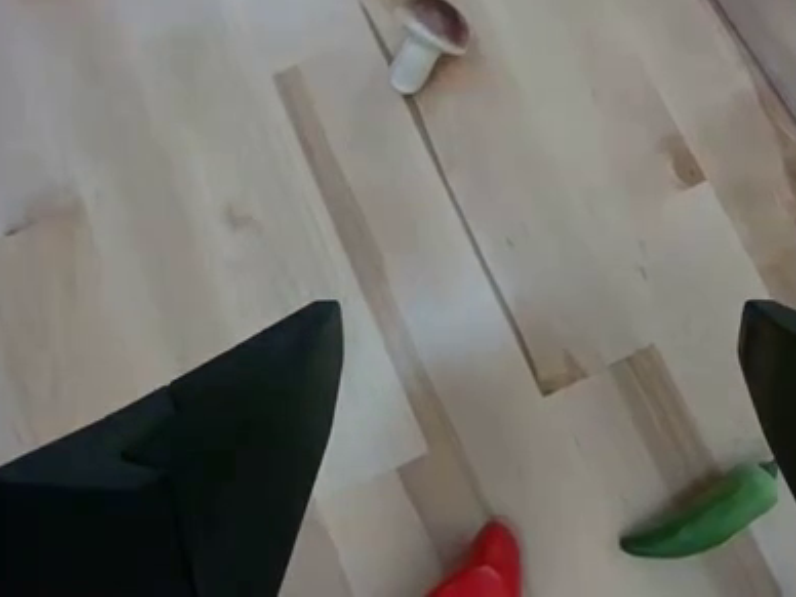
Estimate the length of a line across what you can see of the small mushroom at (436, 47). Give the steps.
Actual size ≈ 2.2 cm
Edges: (402, 42), (461, 51)
Apparent size = √((461 - 402)² + (51 - 42)²) = 60 px
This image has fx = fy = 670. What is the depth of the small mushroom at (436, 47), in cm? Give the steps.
Depth = focal length · actual size / apparent size = 670 · 2.2 / 60 = 24.6 cm
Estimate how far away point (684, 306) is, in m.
0.233
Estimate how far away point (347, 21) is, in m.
0.263
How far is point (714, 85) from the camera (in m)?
0.247
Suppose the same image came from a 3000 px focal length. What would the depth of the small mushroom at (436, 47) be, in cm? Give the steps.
Depth = focal length · actual size / apparent size = 3000 · 2.2 / 60 = 110.0 cm
